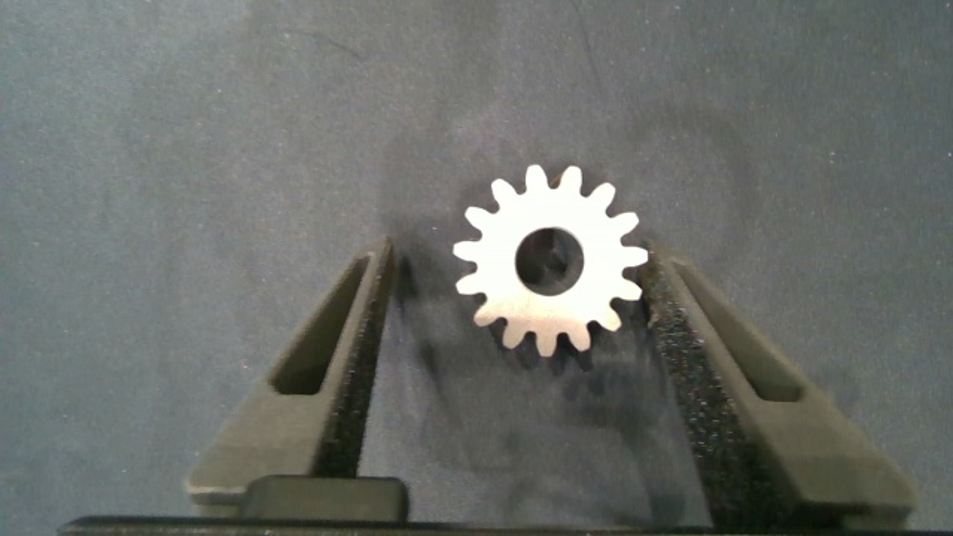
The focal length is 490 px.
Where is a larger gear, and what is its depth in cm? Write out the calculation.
Position in the image: (547, 207)
Opposite edges: (498, 211), (618, 325)
Span in pixels = √((618 − 498)² + (325 − 211)²) = 166 px
Physical span ≈ 3.8 cm
Depth = focal length × physical span ÷ span in pixels = 490 × 3.8 ÷ 166 = 11.2 cm
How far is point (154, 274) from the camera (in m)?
0.134
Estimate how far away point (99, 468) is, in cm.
14.0
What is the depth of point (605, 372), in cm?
13.3
